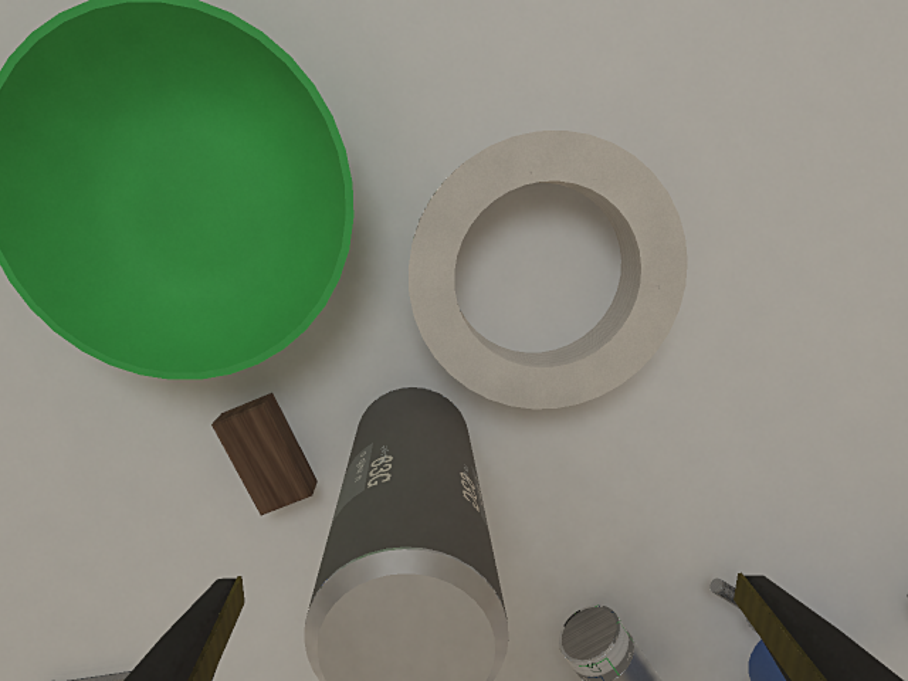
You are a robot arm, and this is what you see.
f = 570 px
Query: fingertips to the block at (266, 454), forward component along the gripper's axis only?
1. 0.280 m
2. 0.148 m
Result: 2
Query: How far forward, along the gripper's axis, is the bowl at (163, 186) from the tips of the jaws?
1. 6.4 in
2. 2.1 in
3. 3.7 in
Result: 1
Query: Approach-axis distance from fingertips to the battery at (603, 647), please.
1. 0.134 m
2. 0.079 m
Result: 1
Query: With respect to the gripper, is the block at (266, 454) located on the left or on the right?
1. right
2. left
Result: 2
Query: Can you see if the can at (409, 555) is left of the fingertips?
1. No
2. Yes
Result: 2
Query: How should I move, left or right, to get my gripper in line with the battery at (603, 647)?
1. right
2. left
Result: 1
